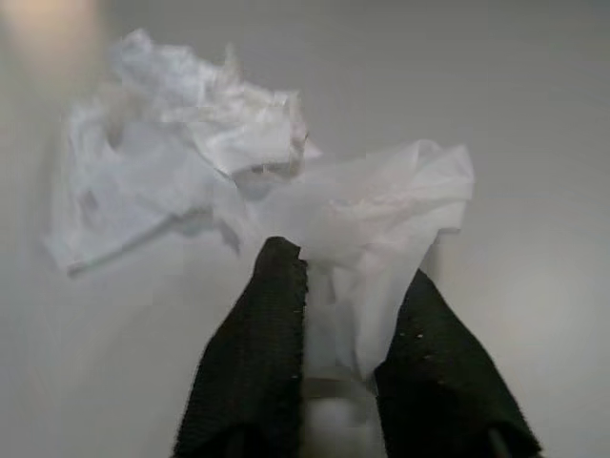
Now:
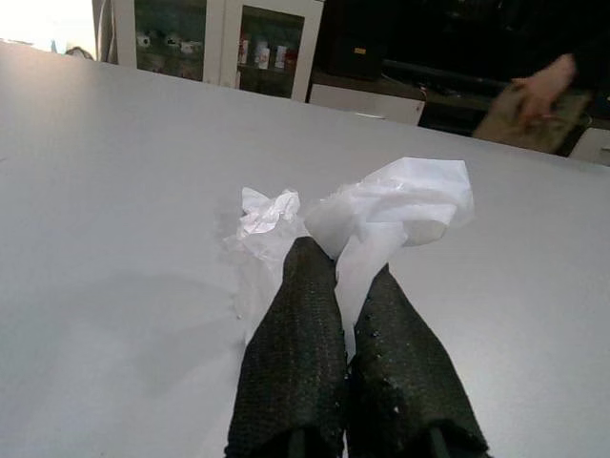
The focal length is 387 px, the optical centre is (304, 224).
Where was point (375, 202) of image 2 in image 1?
moved
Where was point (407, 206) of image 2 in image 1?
moved
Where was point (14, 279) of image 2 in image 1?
out of view
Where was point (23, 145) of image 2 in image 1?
out of view
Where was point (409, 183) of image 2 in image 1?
moved
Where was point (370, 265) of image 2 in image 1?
moved
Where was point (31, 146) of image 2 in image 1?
out of view
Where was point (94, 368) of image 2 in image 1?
[63, 336]
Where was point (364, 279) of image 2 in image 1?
moved
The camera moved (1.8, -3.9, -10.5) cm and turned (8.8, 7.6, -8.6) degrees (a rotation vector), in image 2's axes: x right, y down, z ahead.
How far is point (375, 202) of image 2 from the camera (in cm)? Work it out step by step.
In image 1: it moved, so can't triangulate
Estimated depth: about 8.7 cm
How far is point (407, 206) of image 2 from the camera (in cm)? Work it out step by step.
In image 1: it moved, so can't triangulate
Estimated depth: about 8.6 cm
